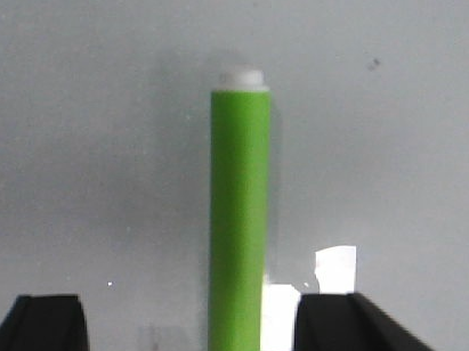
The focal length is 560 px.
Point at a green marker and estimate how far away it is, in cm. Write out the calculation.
Position in the image: (240, 101)
Endpoints: (210, 248), (264, 249)
Size in the image = √((264 - 210)² + (249 - 248)²) = 54 px
Physical size ≈ 1.6 cm
Distance = focal length × physical size / size in the image = 560 × 1.6 / 54 = 16.6 cm
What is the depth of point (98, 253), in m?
0.17
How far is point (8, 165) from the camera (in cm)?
16.5
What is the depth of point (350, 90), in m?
0.16
